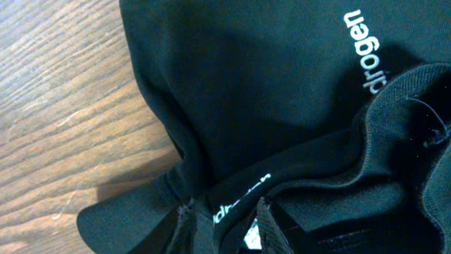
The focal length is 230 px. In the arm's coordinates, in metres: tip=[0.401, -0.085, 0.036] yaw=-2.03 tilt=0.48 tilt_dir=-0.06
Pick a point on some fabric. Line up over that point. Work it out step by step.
Fabric: pixel (294, 88)
Spot straight below the gripper: (233, 193)
Offset right in the image ≈ 0.031 m
Offset up in the image ≈ 0.055 m
Image right, in the arm's axes = (cos(yaw), sin(yaw)) = (cos(-2.03), sin(-2.03)) = (-0.443, -0.896)
Image up, in the arm's axes = (-sin(yaw), cos(yaw)) = (0.896, -0.443)
Move = offset right × image right + offset up × image up = 0.031 × (-0.443, -0.896) + 0.055 × (0.896, -0.443) = (0.036, -0.052) m
Target = tip + move = (0.401, -0.085) + (0.036, -0.052) = (0.437, -0.137) m
Distance to move = √(0.036² + (-0.052)²) = 0.063 m
Lined up already (within 0.02 m)? 0.063 ≥ 0.02, so no
